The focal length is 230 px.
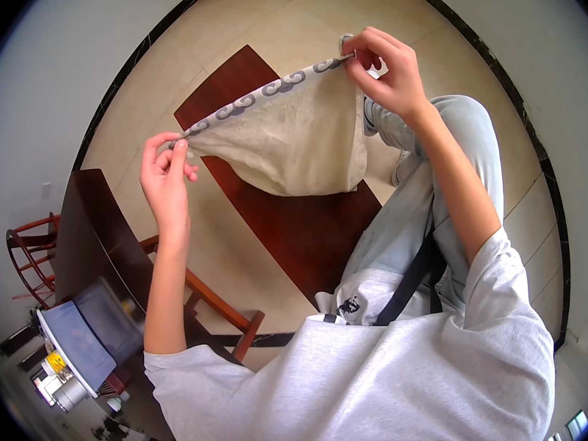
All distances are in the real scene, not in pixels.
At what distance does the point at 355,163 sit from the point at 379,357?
35.7 centimetres

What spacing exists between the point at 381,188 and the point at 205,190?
851mm

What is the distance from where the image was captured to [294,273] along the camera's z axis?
56.5 centimetres

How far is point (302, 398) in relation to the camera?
208 mm

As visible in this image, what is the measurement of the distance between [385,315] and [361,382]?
165mm

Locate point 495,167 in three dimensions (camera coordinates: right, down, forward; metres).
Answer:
(0.311, -0.083, 0.241)

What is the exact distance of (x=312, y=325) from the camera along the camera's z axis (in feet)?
1.021

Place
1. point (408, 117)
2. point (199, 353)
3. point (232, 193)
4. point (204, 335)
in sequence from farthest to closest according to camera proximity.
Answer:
point (232, 193), point (204, 335), point (199, 353), point (408, 117)

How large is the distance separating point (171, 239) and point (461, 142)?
427 mm

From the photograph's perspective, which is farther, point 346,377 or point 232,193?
point 232,193

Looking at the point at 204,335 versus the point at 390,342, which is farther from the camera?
the point at 204,335

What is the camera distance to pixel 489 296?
7.52 inches

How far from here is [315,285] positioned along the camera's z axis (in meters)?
0.555

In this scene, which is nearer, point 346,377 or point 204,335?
point 346,377

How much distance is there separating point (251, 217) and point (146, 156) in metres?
0.338

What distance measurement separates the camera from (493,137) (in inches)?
9.29

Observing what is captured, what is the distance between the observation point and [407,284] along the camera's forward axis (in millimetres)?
329

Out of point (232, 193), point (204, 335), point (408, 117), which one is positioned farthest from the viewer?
point (232, 193)

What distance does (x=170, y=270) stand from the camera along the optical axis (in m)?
0.261

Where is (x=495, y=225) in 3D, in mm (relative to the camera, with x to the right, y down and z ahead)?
(282, 8, 224)

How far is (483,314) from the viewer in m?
0.187

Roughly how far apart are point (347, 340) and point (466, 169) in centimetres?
29.3

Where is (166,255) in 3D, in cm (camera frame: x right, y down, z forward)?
(-16.4, 4.5, 25.6)
